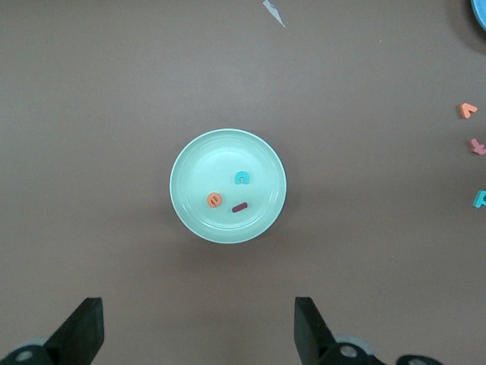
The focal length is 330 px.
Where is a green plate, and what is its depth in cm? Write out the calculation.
Location: (209, 163)
Endpoints: (170, 186), (286, 186)
Apparent span = 286 − 170 = 116 px
Physical span ≈ 19.6 cm
Distance = focal length × physical span / apparent span = 330 × 19.6 / 116 = 55.8 cm
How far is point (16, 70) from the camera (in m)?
0.554
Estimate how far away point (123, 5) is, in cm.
53.5
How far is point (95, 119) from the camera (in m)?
0.563
